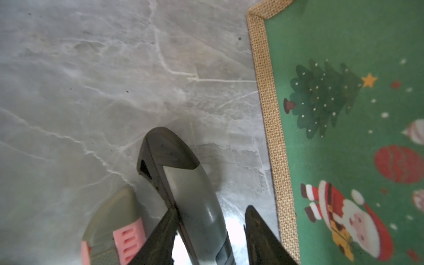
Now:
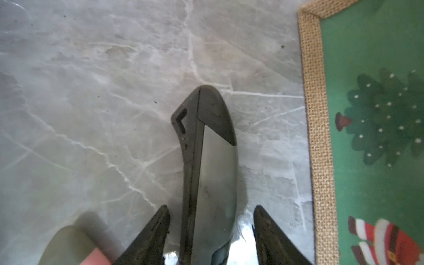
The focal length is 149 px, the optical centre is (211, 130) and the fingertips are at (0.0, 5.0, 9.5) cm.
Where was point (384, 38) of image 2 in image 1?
[309, 34]
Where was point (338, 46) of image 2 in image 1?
[280, 42]
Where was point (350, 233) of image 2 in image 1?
[302, 197]
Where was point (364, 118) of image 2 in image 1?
[303, 101]
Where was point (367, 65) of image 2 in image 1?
[301, 57]
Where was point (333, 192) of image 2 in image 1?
[287, 165]
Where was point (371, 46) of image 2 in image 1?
[301, 41]
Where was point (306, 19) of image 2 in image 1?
[253, 21]
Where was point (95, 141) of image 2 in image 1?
[70, 130]
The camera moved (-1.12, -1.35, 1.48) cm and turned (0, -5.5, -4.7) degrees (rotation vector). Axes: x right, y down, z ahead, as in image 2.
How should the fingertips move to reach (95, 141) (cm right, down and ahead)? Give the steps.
Same point in image 1: (70, 130)
Lens distortion: small
Corrected for the turn = (70, 130) rotated by (0, 5.5, 4.7) degrees = (95, 120)
Shift in y = 120 − 141 = -21 px
Pixels from centre = 120 − 130 = -10 px
Depth = (focal length × move down − pixels from centre × move ahead) ÷ shift = (149 × (-1.35) − (-10) × 1.48) ÷ (-21) = (-201.15 − (-14.8)) ÷ (-21) = -186.35 ÷ (-21) = 8.9 cm
Right of the camera = (x − centre x) × depth ÷ focal length = (95 − 211) × 8.9 ÷ 149 = -6.9 cm
Down from the camera = (y − centre y) × depth ÷ focal length = (141 − 130) × 8.9 ÷ 149 = 0.7 cm
Offset = (right, down, depth) − fingertips = (-6.9, 0.7, 8.9) − (0.0, 5.0, 9.5) = (-6.9, -4.3, -0.6) cm
Between the fingers? no
